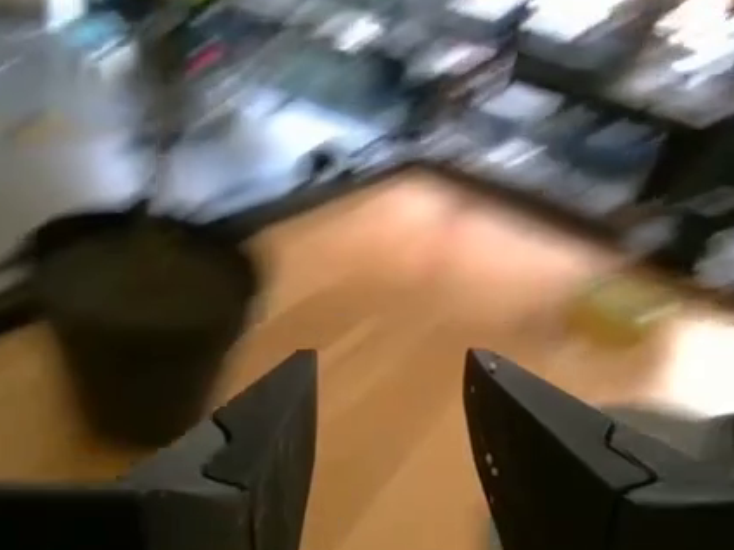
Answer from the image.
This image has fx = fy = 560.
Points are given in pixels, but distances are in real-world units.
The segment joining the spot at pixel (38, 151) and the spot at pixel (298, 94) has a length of 1.28m.
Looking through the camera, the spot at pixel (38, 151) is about 2.51m away.
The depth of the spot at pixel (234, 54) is 2.74m.
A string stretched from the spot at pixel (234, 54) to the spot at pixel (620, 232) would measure 2.45m.
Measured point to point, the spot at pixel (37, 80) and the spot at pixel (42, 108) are 0.42m apart.
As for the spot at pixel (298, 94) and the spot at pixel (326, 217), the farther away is the spot at pixel (298, 94).
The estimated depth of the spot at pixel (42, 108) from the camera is 2.80m.
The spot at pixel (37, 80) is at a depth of 3.08m.
